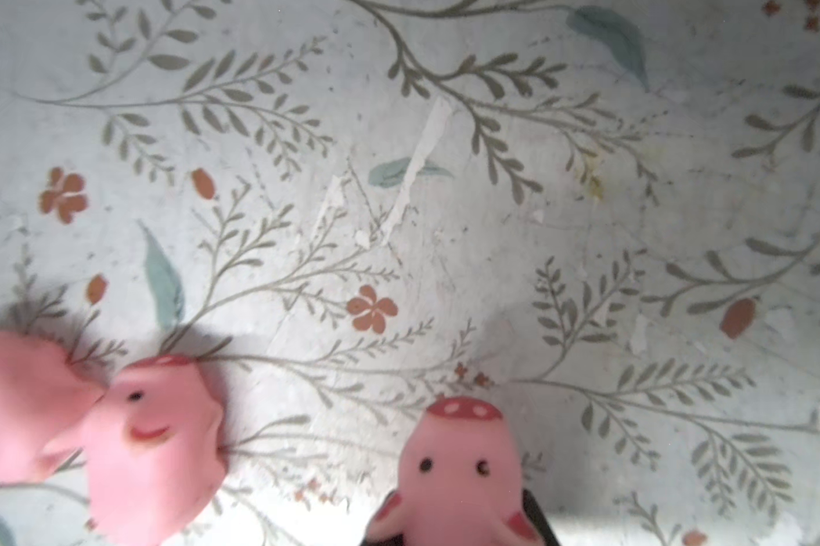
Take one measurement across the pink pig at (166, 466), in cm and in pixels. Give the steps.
Physical span ≈ 3.9 cm
Edge pixels: (101, 401), (206, 505)
Apparent span = sqrt((206 - 101)^2 + (505 - 401)^2) = 148 px
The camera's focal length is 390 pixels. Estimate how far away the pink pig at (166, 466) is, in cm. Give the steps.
Distance = focal length * physical span / apparent span = 390 * 3.9 / 148 = 10.3 cm
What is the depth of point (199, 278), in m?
0.121
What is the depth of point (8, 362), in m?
0.109
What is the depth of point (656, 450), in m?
0.110
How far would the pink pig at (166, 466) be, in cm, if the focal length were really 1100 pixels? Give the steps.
Distance = focal length * physical span / apparent span = 1100 * 3.9 / 148 = 29.0 cm
